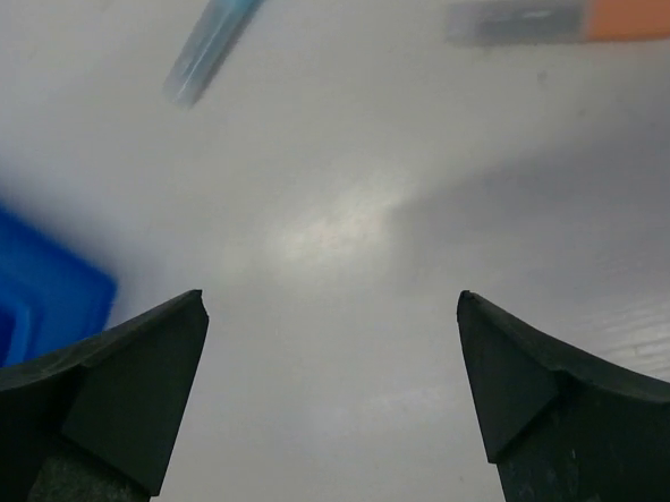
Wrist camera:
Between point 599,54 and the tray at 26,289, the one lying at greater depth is the tray at 26,289.
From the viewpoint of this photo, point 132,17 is 33.2 centimetres away.
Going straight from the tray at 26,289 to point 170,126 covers 14.8 centimetres.
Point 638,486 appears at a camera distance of 6.0 centimetres.
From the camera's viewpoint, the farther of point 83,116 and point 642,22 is point 83,116.
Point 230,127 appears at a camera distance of 32.0 centimetres.
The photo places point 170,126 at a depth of 33.5 centimetres.
